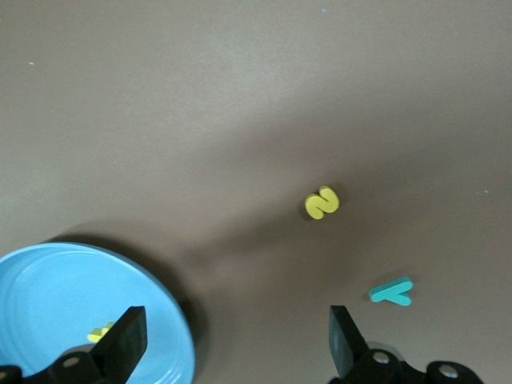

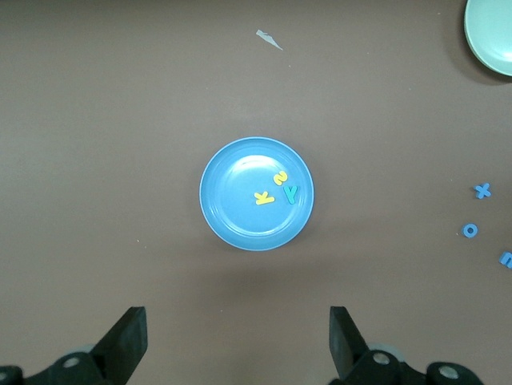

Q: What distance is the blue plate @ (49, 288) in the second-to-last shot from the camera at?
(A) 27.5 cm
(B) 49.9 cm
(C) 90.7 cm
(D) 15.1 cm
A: A
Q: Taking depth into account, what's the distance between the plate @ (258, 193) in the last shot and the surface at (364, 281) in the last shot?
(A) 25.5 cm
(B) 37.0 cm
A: A
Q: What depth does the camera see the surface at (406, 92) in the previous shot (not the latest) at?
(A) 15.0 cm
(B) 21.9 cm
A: B
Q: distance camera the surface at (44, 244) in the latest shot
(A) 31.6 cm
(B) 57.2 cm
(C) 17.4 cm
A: B
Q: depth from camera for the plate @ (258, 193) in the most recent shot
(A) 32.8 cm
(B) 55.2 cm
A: B
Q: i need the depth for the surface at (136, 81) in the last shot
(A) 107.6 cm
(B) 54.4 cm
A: B
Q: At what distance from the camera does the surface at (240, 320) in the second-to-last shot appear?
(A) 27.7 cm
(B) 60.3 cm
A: A
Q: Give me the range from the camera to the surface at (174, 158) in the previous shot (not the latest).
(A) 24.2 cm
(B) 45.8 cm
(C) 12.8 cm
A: A
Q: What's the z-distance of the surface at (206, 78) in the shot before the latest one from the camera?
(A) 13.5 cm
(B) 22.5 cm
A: B
